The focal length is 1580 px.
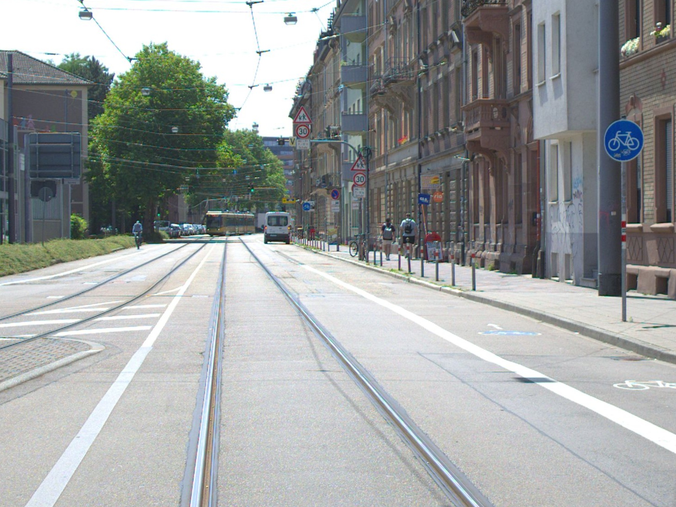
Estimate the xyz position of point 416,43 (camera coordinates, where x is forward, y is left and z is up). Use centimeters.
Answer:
(7138, -356, 946)

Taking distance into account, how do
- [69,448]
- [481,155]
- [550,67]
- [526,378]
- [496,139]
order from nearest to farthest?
[69,448], [526,378], [550,67], [496,139], [481,155]

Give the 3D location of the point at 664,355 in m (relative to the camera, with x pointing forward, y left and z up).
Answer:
(18.66, -3.86, -1.20)

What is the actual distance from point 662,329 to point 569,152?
1866 cm

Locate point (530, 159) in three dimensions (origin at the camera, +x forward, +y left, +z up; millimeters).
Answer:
(44157, -5389, 2624)

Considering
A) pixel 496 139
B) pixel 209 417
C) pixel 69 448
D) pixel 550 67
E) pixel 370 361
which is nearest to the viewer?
pixel 69 448

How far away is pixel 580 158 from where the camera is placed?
37499 millimetres

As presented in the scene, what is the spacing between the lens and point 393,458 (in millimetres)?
10105

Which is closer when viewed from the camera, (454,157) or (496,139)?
(496,139)

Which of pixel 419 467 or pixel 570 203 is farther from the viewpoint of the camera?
pixel 570 203

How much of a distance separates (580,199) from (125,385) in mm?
24123

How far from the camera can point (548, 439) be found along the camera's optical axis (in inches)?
438

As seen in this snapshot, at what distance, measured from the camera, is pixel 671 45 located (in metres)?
28.8

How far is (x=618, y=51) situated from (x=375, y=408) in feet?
59.8

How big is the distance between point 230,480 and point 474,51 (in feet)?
149

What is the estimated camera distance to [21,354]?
17829 mm

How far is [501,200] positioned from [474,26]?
7.47 metres

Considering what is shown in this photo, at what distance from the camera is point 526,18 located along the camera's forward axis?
4413 centimetres

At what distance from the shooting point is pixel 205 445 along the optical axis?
10804 millimetres

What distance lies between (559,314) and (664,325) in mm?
3477

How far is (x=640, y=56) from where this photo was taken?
102 feet

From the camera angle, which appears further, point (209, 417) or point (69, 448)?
point (209, 417)

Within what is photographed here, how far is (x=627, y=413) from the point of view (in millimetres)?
12470
